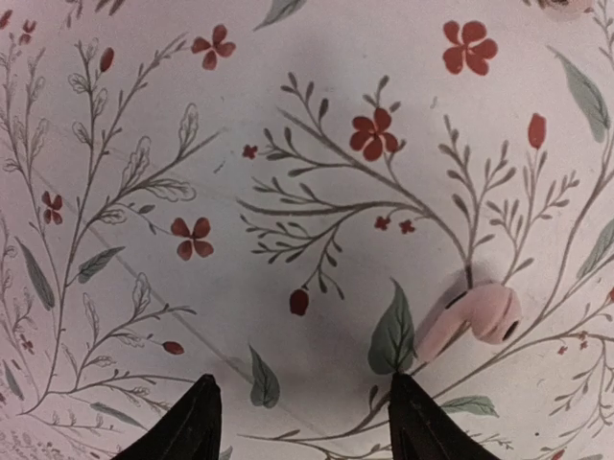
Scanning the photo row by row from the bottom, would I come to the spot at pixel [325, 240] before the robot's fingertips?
No.
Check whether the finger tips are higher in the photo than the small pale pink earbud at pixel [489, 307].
No.
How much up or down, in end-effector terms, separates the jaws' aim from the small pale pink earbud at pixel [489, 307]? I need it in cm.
In the wrist camera image, the vertical offset of the small pale pink earbud at pixel [489, 307] from the gripper's pointing line is 3.0cm up.
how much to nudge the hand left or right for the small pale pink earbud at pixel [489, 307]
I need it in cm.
Measured left/right from the fingertips, the small pale pink earbud at pixel [489, 307] sits 5.3cm right.
